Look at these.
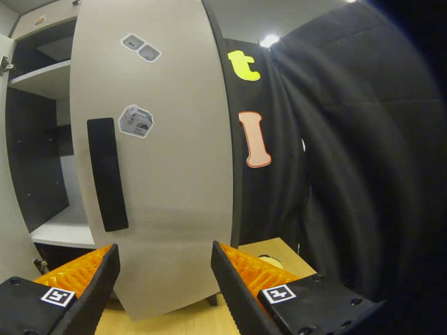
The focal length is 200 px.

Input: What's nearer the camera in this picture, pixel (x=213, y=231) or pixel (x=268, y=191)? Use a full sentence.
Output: In the comparison between pixel (x=213, y=231) and pixel (x=268, y=191), the closer to the camera is pixel (x=213, y=231).
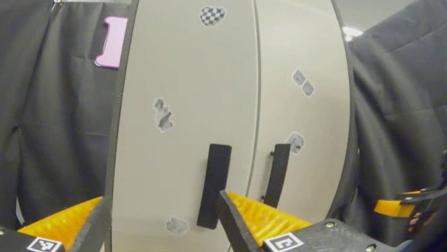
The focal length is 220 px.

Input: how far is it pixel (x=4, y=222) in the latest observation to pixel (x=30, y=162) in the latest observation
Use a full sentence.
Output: Going straight from pixel (x=4, y=222) in the latest observation to pixel (x=30, y=162) in the latest observation covers 426 millimeters.
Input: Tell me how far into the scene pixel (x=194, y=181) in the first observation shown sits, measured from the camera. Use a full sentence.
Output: The picture puts pixel (x=194, y=181) in the first observation shown at a depth of 299 millimeters.
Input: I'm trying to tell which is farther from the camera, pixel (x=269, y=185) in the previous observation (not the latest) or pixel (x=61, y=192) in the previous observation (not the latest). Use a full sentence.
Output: From the camera's viewpoint, the farther of pixel (x=269, y=185) in the previous observation (not the latest) and pixel (x=61, y=192) in the previous observation (not the latest) is pixel (x=269, y=185) in the previous observation (not the latest).
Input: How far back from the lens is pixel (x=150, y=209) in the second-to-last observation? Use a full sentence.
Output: The picture puts pixel (x=150, y=209) in the second-to-last observation at a depth of 263 millimeters.
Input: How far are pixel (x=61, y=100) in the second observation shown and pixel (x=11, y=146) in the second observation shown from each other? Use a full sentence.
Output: Pixel (x=61, y=100) in the second observation shown and pixel (x=11, y=146) in the second observation shown are 386 millimeters apart.
